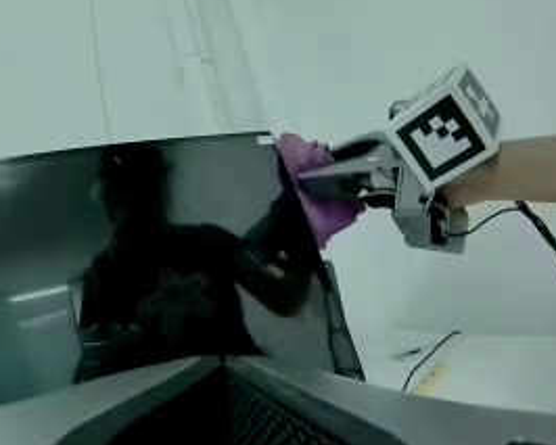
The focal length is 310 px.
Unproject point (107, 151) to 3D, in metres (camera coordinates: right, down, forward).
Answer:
(-0.162, -0.067, 0.268)

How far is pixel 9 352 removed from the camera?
7.14 inches

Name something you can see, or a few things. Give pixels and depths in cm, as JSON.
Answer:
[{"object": "cloth", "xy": [325, 222], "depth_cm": 36.8}, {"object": "monitor", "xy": [28, 272], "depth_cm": 20.5}]

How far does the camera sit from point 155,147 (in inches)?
11.64

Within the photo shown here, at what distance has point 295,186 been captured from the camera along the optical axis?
1.202 ft

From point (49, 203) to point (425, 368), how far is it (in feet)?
2.392

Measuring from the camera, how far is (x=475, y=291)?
724mm

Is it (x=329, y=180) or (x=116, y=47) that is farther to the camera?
(x=116, y=47)

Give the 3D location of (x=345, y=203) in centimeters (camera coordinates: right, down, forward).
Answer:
(7.7, -2.1, 35.5)

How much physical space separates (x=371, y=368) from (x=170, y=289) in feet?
1.916

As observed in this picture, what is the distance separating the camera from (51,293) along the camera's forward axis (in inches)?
8.32

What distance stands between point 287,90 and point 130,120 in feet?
1.887

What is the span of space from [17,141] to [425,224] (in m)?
0.744

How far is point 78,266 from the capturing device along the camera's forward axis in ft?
0.750

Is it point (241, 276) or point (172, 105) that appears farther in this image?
point (172, 105)

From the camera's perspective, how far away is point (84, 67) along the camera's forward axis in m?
0.623

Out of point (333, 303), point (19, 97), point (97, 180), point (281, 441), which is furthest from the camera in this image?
point (19, 97)

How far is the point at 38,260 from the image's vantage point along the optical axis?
21.3cm
